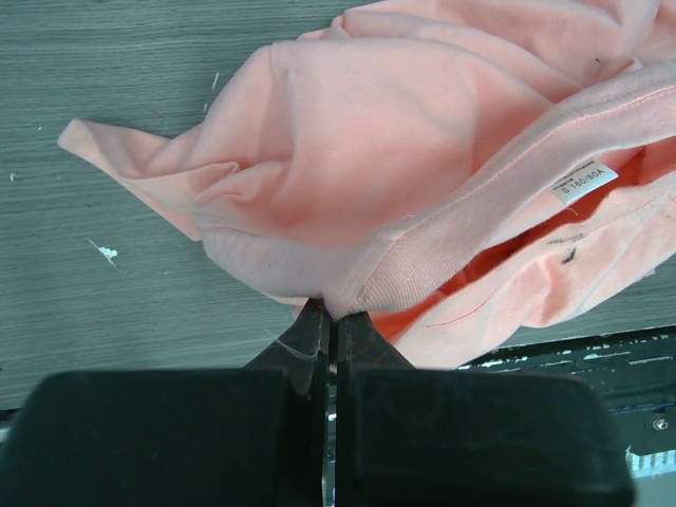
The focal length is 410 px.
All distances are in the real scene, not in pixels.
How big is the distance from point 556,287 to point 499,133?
0.091 meters

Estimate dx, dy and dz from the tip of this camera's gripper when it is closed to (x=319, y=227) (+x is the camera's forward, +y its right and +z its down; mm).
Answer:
(70, -7, -31)

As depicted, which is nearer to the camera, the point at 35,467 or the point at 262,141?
the point at 35,467

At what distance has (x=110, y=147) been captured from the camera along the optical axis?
22.7cm

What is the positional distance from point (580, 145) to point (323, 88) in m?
0.118

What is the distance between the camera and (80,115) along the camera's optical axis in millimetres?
247

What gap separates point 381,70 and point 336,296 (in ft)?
0.438

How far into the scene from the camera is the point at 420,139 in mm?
214

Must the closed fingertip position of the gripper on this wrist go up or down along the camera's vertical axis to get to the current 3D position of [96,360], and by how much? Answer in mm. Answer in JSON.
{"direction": "down", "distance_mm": 54}

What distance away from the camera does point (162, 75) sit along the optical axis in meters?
0.249

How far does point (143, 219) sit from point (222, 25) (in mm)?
129

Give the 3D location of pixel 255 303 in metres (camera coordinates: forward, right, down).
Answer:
(0.284, -0.057, 0.033)

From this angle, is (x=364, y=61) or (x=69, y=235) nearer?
(x=364, y=61)

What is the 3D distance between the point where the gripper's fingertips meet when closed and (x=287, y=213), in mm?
83

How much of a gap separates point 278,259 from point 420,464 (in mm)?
141

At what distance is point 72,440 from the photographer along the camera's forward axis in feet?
0.100

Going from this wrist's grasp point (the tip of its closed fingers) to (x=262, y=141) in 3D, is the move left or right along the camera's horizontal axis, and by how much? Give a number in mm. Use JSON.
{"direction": "left", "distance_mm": 38}

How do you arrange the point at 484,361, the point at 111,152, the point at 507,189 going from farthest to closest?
the point at 484,361, the point at 111,152, the point at 507,189

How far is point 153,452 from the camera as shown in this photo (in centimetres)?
3.0

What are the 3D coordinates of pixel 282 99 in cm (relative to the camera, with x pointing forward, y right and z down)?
(20.8, -2.8, -7.8)

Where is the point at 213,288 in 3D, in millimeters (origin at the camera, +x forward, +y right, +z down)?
(278, -83, 23)

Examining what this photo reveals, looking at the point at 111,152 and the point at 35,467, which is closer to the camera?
the point at 35,467

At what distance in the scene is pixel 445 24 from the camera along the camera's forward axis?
22.4 cm

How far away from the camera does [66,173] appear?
0.252m

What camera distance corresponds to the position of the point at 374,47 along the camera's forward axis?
0.206 meters

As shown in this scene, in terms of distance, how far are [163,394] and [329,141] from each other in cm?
18.7

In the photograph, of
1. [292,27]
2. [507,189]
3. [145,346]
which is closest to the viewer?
[507,189]
